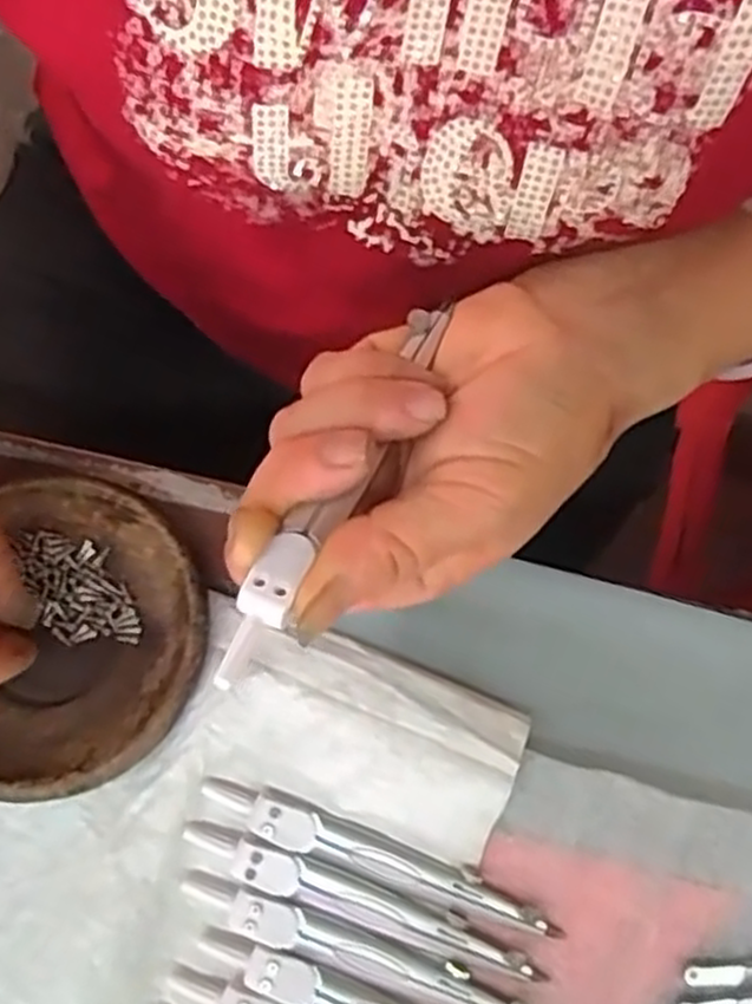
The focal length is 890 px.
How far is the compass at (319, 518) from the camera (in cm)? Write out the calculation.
Endpoints: (450, 313), (216, 686)
True size ≈ 11.9 cm
Apparent size = √((450 - 216)² + (686 - 313)²) = 440 px
Depth = focal length × true size / apparent size = 890 × 11.9 / 440 = 24.1 cm
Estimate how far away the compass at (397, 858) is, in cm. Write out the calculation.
Endpoints: (202, 784), (560, 935)
True size ≈ 13.4 cm
Apparent size = √((560 - 202)² + (935 - 784)²) = 389 px
Depth = focal length × true size / apparent size = 890 × 13.4 / 389 = 30.7 cm
